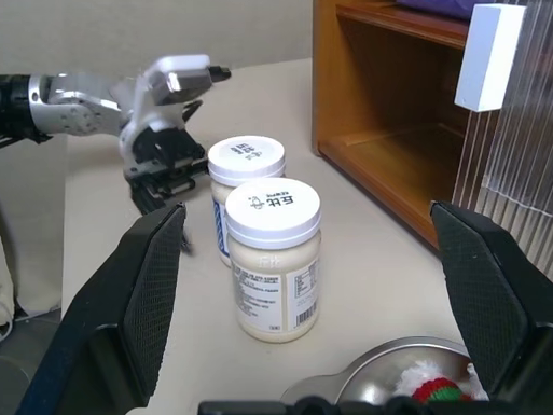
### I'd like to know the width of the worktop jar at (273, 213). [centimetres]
4.8

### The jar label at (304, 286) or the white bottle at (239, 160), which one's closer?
jar label

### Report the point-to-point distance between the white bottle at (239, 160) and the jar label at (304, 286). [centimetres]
9.5

